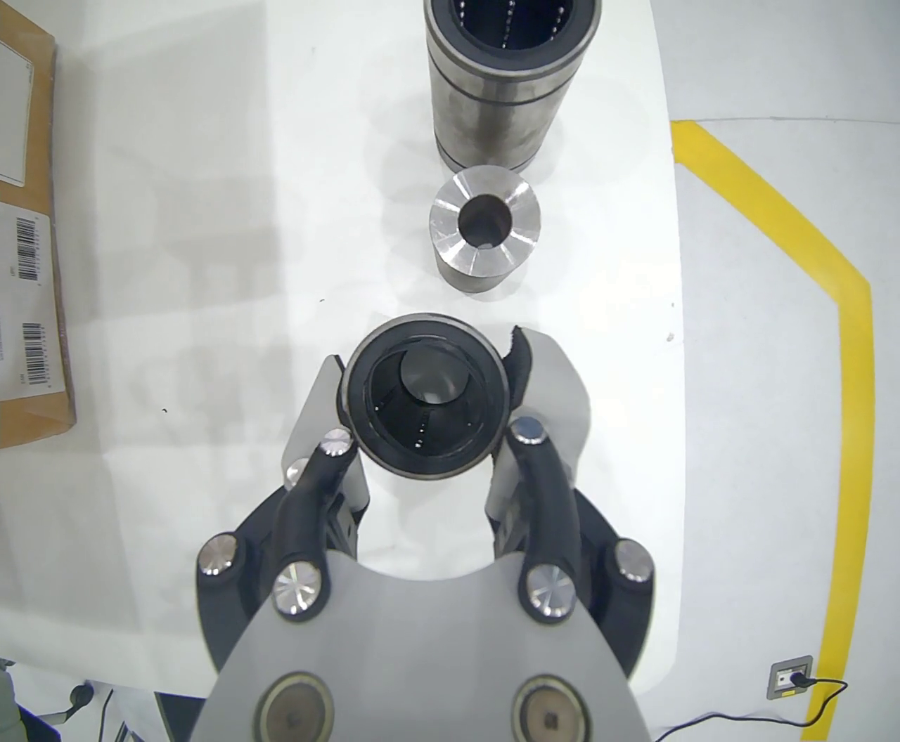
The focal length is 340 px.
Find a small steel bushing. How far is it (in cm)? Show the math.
Position in the image: (485, 235)
Endpoints: (442, 187), (520, 265)
Span in the image = √((520 − 442)² + (265 − 187)²) = 110 px
Physical span ≈ 3.8 cm
Distance from the camera = focal length × physical span / span in the image = 340 × 3.8 / 110 = 11.7 cm
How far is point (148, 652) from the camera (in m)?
0.191
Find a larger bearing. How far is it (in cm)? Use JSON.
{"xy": [509, 77], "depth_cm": 9.0}
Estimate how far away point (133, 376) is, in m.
0.178
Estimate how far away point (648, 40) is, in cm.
14.7
